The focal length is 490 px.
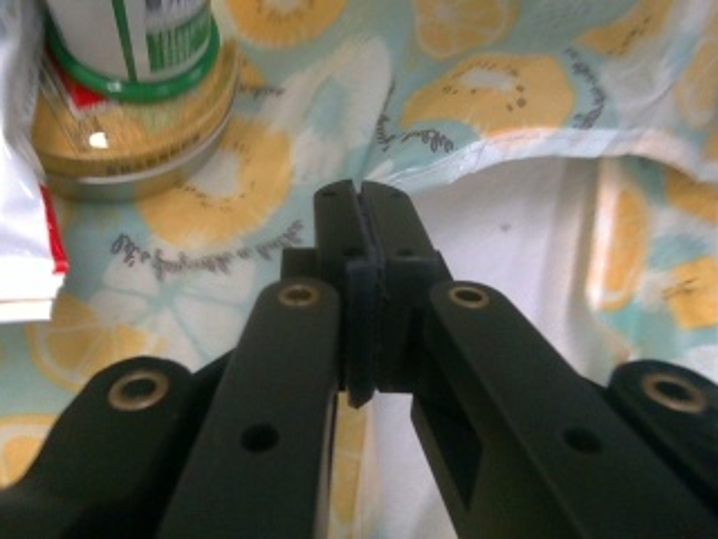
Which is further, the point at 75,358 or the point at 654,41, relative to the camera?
the point at 654,41

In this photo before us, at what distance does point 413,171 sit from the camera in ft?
0.46

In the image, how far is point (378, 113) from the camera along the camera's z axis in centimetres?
16.0

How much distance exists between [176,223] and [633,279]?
0.474 ft

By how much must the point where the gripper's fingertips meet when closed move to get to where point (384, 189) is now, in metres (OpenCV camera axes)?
(0.009, -0.014, 0.007)

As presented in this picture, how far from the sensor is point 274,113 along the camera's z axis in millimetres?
150

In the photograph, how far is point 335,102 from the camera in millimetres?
158

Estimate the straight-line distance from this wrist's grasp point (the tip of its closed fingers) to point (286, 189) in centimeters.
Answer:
4.3

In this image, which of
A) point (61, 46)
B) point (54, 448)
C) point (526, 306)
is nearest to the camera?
point (54, 448)

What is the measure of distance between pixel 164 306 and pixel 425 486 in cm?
7.9

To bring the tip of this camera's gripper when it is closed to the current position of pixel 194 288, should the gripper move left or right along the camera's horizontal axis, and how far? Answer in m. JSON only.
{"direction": "left", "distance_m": 0.040}

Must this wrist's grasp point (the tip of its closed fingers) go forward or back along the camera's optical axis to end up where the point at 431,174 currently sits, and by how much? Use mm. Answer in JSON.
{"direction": "forward", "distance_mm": 34}

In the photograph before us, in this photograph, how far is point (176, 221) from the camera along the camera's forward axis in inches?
5.08

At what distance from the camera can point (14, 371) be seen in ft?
0.35

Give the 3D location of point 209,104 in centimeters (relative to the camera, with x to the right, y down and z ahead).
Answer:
(-3.8, -4.1, 12.0)

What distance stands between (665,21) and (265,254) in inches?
5.72

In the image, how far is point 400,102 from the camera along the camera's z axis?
0.16 metres

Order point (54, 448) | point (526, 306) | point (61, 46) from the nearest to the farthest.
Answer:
point (54, 448), point (61, 46), point (526, 306)

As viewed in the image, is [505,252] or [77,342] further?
[505,252]

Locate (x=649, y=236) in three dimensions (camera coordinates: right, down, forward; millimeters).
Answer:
(99, -11, 173)

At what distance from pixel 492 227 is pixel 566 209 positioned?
0.103 ft

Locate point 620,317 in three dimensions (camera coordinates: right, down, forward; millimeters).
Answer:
(82, 15, 158)

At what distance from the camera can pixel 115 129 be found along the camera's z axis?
109mm

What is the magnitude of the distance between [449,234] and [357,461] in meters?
0.07

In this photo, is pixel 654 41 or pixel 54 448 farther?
pixel 654 41

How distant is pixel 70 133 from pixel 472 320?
0.10m

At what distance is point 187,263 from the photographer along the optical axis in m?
0.13
